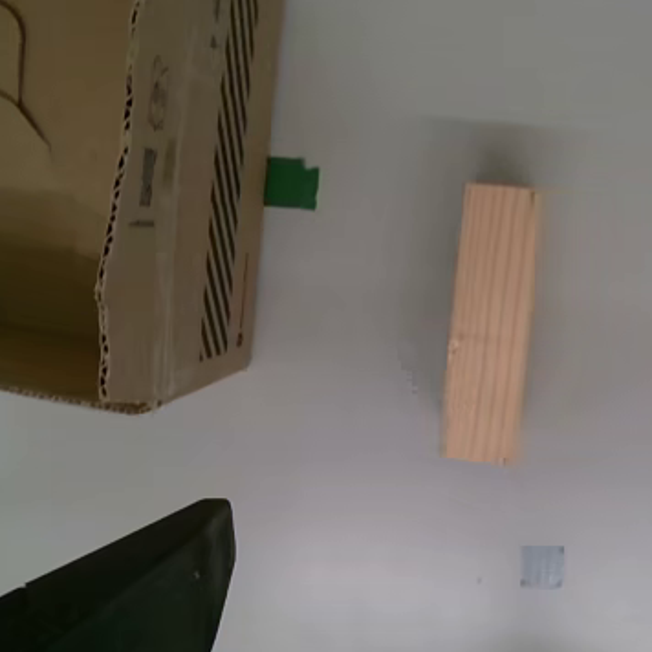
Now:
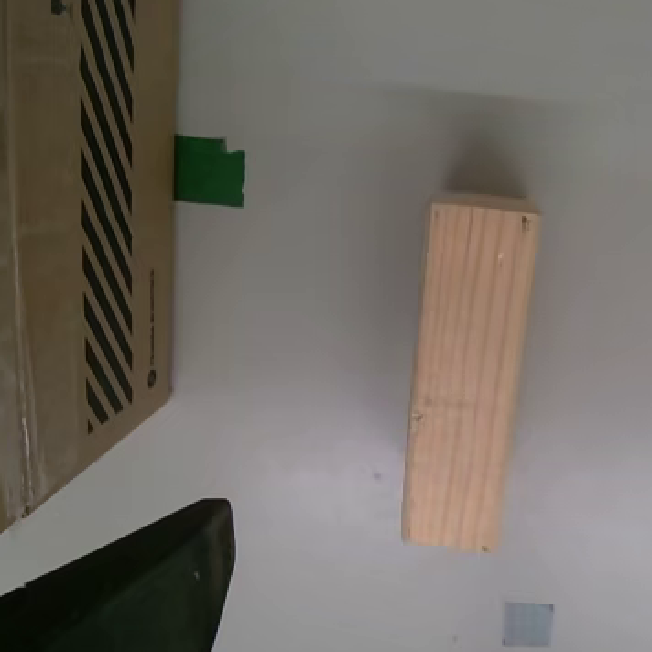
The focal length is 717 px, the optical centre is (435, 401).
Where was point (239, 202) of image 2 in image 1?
[313, 206]
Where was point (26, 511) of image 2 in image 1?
[158, 403]
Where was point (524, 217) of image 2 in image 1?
[532, 192]
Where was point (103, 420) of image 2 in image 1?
[209, 356]
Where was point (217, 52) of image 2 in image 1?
[302, 95]
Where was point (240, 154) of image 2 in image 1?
[316, 170]
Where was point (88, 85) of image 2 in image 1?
[224, 101]
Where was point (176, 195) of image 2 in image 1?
[265, 201]
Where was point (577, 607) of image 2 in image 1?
[585, 549]
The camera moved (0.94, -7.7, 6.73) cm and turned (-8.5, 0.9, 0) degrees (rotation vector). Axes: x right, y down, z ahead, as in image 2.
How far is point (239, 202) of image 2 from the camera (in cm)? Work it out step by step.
Same point in image 1: (313, 206)
Lens distortion: small
Without the rotation = (313, 206) rotated by (8.5, -0.9, 0) degrees = (294, 85)
Shift in y = 85 - 202 = -117 px
Pixels from centre = 85 - 401 = -316 px
Depth = (focal length × move down - pixels from centre × move ahead) / shift = (717 × (-7.7) - (-316) × 6.73) / (-117) = (-5520.9 - (-2126.68)) / (-117) = -3394.22 / (-117) = 29.0 cm
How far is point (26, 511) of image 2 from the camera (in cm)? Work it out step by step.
Same point in image 1: (158, 403)
Lens distortion: too large to triangulate
Depth by eye ≈ 21.6 cm
